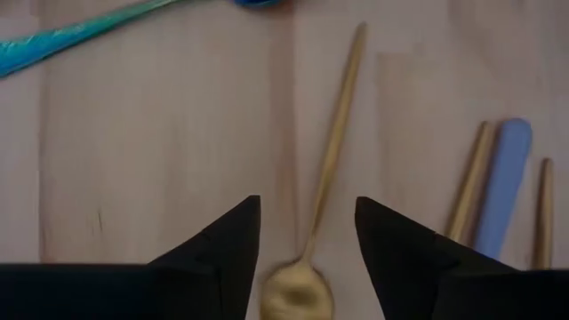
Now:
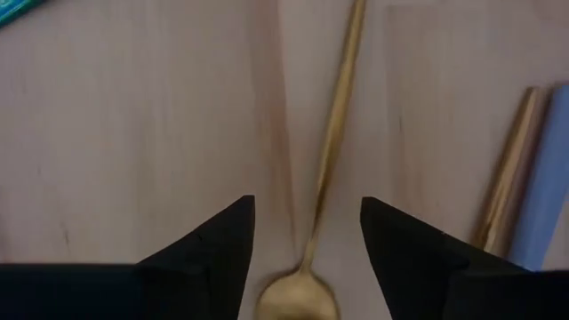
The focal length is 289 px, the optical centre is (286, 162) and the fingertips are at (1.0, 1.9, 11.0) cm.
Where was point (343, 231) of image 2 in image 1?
[339, 235]
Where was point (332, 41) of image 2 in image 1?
[336, 78]
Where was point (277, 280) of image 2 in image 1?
[281, 269]
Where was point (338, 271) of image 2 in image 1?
[333, 266]
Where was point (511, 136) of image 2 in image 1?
[472, 158]
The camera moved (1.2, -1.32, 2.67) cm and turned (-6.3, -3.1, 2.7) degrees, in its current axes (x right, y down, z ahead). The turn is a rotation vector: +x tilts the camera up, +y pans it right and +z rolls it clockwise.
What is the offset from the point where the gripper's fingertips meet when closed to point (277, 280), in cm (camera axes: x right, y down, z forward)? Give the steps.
Same point in image 1: (281, 269)
Lens distortion: small
With the camera's turn undone = (281, 269) rotated by (6.3, 3.1, -2.7) degrees = (301, 234)
Shift in y = 234 − 280 = -46 px
Pixels from centre = 234 − 162 = 72 px
Depth = (focal length × move down − pixels from centre × move ahead) / shift = (289 × (-1.32) − 72 × 2.67) / (-46) = (-381.48 − 192.24) / (-46) = -573.72 / (-46) = 12.5 cm
Right of the camera = (x − centre x) × depth / focal length = (277 − 286) × 12.5 / 289 = -0.4 cm
Down from the camera = (y − centre y) × depth / focal length = (280 − 162) × 12.5 / 289 = 5.1 cm
Offset = (right, down, depth) − fingertips = (-0.4, 5.1, 12.5) − (1.0, 1.9, 11.0) = (-1.4, 3.2, 1.5) cm
Between the fingers? no
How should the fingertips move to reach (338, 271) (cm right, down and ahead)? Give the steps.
Same point in image 1: (333, 266)
Lens distortion: small
With the camera's turn undone = (333, 266) rotated by (6.3, 3.1, -2.7) degrees = (351, 230)
Shift in y = 230 − 271 = -41 px
Pixels from centre = 230 − 162 = 68 px
Depth = (focal length × move down − pixels from centre × move ahead) / shift = (289 × (-1.32) − 68 × 2.67) / (-41) = (-381.48 − 181.56) / (-41) = -563.04 / (-41) = 13.7 cm
Right of the camera = (x − centre x) × depth / focal length = (338 − 286) × 13.7 / 289 = 2.5 cm
Down from the camera = (y − centre y) × depth / focal length = (271 − 162) × 13.7 / 289 = 5.2 cm
Offset = (right, down, depth) − fingertips = (2.5, 5.2, 13.7) − (1.0, 1.9, 11.0) = (1.5, 3.3, 2.7) cm
Between the fingers? no
